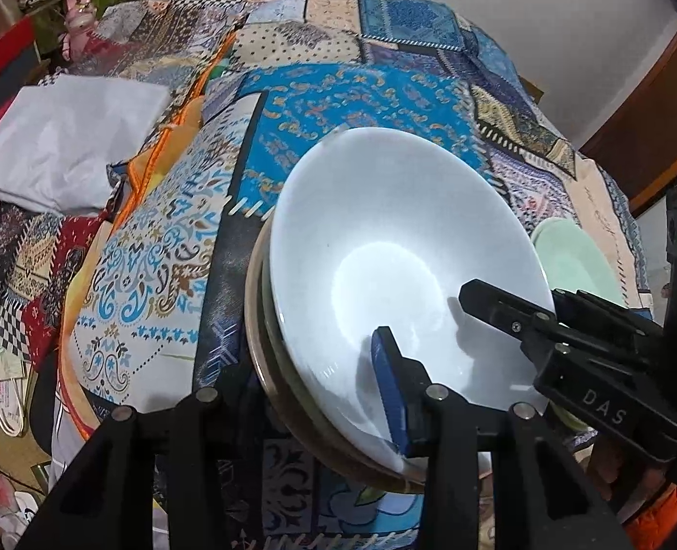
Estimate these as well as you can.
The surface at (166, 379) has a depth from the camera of 12.8cm.
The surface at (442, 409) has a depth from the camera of 7.0cm.
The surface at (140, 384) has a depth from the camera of 12.7cm.
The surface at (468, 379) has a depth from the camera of 14.0cm.
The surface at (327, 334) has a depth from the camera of 12.1cm.
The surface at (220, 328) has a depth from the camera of 14.2cm.
